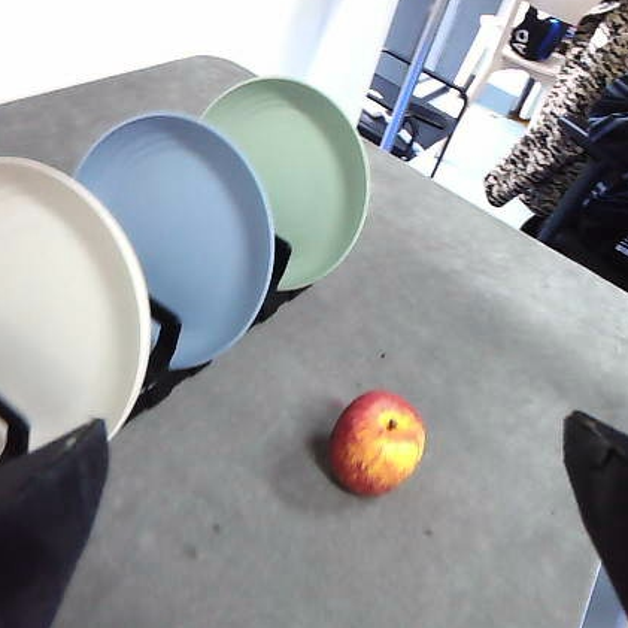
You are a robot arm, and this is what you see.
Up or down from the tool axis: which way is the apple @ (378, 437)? Shift down.
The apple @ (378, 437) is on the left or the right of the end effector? From what I can see, right.
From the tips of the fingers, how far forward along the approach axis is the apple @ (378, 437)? 32.5 centimetres in the pointing direction.
